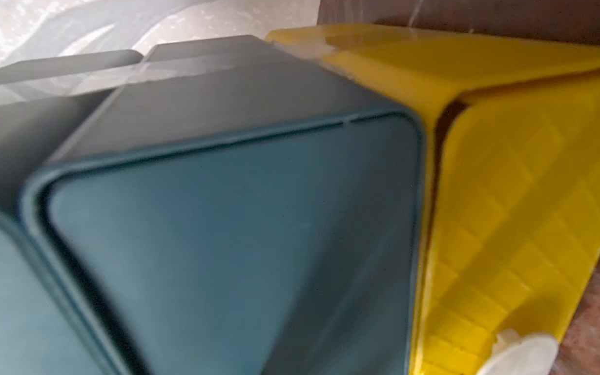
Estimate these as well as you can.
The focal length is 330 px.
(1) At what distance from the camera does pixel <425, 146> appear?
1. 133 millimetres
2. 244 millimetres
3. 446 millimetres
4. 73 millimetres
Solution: 4.
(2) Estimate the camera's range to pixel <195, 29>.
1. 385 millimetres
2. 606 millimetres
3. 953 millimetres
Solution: 1.
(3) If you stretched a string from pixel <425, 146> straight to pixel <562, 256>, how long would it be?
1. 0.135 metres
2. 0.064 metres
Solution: 2.
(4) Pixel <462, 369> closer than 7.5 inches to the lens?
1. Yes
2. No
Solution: 1.
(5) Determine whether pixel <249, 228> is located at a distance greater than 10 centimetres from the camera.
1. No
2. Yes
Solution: 1.
